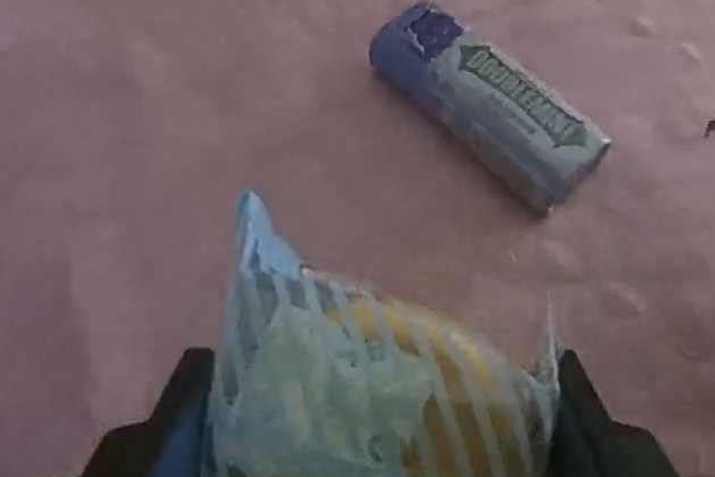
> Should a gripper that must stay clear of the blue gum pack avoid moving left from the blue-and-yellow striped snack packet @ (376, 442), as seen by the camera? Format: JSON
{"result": "no"}
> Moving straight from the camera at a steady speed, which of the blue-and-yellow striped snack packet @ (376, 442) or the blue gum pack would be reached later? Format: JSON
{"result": "the blue gum pack"}
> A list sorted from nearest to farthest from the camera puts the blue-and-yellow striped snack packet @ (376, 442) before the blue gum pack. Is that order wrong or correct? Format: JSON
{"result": "correct"}
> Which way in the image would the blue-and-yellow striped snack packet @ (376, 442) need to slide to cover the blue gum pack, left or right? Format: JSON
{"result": "right"}
